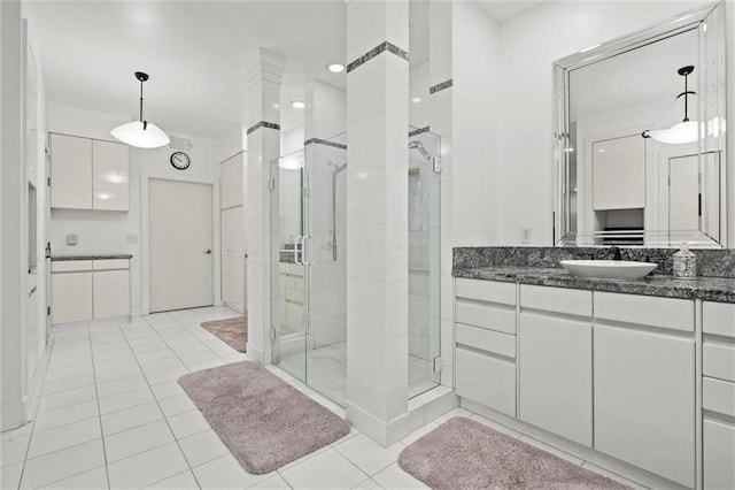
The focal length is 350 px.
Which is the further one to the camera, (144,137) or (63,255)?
(63,255)

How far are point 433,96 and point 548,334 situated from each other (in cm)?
168

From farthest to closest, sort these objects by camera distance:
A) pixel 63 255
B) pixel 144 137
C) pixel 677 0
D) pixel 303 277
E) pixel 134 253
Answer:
pixel 134 253 > pixel 63 255 > pixel 144 137 > pixel 303 277 > pixel 677 0

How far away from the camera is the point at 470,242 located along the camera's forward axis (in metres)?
2.43

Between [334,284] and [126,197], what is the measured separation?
12.2 ft

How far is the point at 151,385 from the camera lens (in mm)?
2652

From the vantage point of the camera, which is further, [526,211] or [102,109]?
[102,109]

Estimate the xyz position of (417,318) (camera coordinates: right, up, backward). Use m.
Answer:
(0.34, -0.50, -2.41)

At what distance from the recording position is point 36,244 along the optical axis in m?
2.92

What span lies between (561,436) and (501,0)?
277cm

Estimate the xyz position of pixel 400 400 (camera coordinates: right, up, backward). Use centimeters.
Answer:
(18, -85, -193)

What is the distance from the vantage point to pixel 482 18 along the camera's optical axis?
2555 millimetres

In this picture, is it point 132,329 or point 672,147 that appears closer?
point 672,147

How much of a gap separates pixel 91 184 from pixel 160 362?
282 centimetres

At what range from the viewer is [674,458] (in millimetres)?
1438

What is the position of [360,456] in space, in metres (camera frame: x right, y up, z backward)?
(-0.04, -1.06, -1.77)

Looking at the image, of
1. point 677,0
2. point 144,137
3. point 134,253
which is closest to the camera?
point 677,0

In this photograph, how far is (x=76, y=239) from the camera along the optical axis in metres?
4.60

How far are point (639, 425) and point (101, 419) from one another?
2.89 m

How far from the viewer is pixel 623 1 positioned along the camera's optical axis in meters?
2.13

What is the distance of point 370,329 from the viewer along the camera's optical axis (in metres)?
1.95

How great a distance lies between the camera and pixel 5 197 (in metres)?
2.05

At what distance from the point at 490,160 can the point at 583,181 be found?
626 mm
